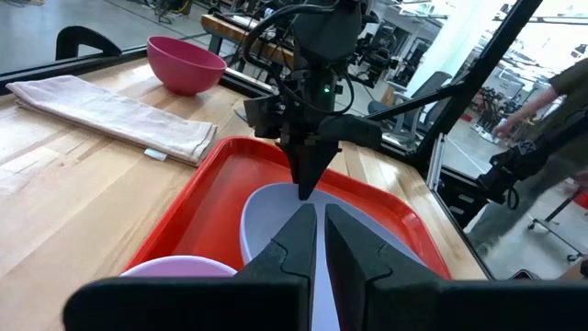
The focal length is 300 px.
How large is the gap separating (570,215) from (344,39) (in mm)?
4492

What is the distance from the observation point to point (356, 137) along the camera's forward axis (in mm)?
306

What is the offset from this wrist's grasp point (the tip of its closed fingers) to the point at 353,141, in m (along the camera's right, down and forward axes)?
(0.049, -0.047, 0.196)

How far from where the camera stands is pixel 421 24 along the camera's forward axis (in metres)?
4.218

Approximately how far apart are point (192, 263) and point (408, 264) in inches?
5.17

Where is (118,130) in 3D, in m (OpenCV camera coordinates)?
(-0.228, -0.049, 0.381)

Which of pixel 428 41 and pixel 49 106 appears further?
pixel 428 41

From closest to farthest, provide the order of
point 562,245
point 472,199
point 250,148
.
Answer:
point 250,148, point 472,199, point 562,245

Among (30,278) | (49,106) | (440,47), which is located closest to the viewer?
(30,278)

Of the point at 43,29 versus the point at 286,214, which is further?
the point at 43,29

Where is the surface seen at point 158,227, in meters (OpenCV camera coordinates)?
(-0.124, 0.054, 0.268)

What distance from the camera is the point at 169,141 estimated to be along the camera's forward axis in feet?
1.348

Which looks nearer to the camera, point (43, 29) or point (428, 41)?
point (43, 29)

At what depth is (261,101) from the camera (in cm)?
32.5

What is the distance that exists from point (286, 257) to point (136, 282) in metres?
0.036

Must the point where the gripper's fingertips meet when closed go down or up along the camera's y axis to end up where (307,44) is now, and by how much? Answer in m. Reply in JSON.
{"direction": "up", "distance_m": 0.138}

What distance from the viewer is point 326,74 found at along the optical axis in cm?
34.8

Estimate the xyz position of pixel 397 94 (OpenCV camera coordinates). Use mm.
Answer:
(1084, -787, 3169)

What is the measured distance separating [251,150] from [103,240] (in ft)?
0.880

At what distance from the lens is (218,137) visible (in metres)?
0.499

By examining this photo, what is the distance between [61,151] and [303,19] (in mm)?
296

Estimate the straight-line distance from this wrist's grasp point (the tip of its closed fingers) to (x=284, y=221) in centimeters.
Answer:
25.0

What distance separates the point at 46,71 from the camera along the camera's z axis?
1.376 ft

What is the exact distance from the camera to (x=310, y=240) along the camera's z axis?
0.076 metres

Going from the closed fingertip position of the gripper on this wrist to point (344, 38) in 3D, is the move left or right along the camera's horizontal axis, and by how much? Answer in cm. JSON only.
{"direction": "right", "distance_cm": 3.8}

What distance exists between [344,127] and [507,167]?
2.405 ft

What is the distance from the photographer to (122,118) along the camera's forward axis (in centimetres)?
41.9
